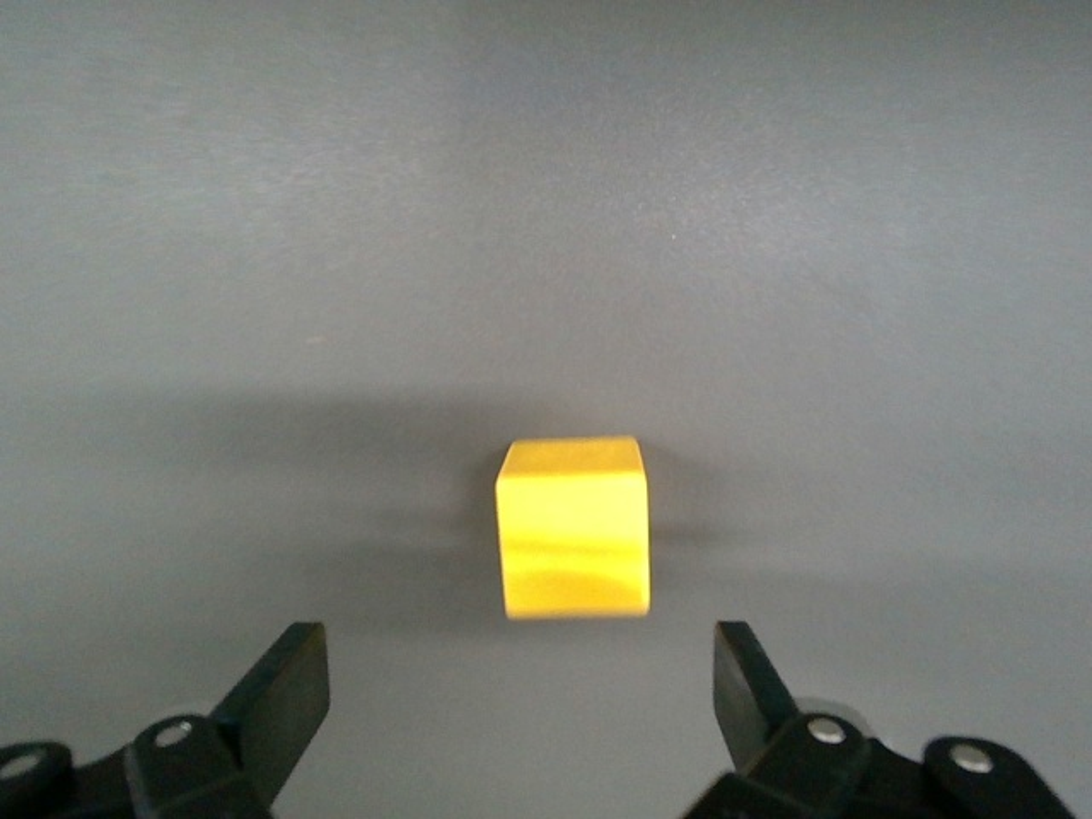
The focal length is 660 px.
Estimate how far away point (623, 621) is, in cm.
27.6
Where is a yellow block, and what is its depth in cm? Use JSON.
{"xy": [570, 493], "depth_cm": 21.2}
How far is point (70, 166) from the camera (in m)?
0.251
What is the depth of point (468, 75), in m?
0.239
